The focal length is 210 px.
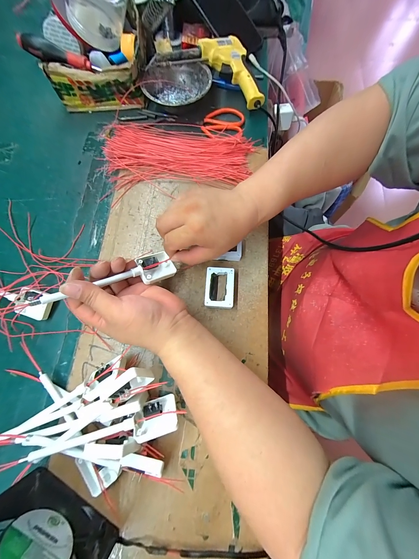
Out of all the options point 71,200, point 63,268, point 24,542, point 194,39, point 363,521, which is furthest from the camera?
point 194,39

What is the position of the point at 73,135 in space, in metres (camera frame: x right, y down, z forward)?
(-0.257, -0.272, 0.394)

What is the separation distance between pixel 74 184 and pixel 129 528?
48.7 cm

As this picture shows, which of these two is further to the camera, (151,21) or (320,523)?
(151,21)

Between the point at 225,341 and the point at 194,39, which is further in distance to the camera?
the point at 194,39

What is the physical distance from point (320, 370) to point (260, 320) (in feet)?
0.301

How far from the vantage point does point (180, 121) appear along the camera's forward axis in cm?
39.7

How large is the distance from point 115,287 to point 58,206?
21.1 cm

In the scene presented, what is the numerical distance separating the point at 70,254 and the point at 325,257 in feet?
1.322

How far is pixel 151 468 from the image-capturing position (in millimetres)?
220

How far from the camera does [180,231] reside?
243 mm

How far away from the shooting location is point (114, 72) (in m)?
0.358

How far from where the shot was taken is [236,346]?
0.938ft

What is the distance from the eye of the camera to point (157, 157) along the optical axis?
0.361m

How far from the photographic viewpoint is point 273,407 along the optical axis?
0.215m

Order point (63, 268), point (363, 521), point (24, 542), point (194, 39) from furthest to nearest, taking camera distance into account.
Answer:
point (194, 39) > point (63, 268) > point (24, 542) > point (363, 521)

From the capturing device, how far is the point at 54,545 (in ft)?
0.617

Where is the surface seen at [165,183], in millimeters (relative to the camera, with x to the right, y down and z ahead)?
(-77, -166, 362)

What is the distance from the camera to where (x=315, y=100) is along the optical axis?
0.548 m

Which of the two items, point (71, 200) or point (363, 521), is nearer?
point (363, 521)

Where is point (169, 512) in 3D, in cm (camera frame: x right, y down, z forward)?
(-4.5, 26.3, 23.6)

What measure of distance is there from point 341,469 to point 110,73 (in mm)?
620

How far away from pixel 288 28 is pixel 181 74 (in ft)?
0.852
